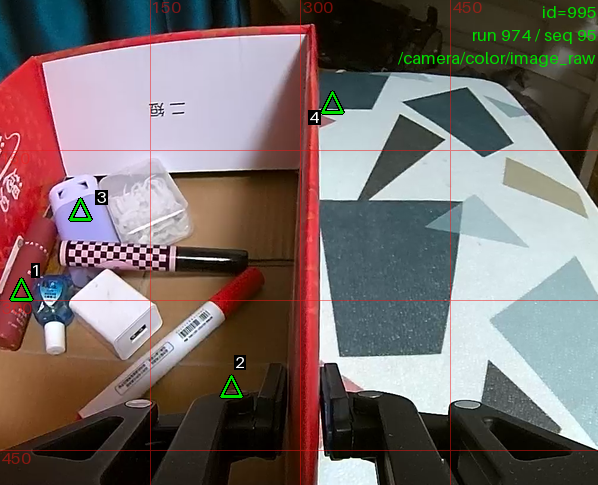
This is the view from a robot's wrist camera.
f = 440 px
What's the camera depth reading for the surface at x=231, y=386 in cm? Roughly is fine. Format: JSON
{"value_cm": 23}
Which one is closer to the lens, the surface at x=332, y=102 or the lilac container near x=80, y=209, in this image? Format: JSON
{"value": "lilac container near x=80, y=209"}
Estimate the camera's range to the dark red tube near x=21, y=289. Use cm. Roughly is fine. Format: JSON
{"value_cm": 25}
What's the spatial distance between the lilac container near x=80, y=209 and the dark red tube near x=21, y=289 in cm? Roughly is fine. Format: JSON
{"value_cm": 7}
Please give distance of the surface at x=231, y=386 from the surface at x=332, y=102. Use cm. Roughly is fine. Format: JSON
{"value_cm": 34}
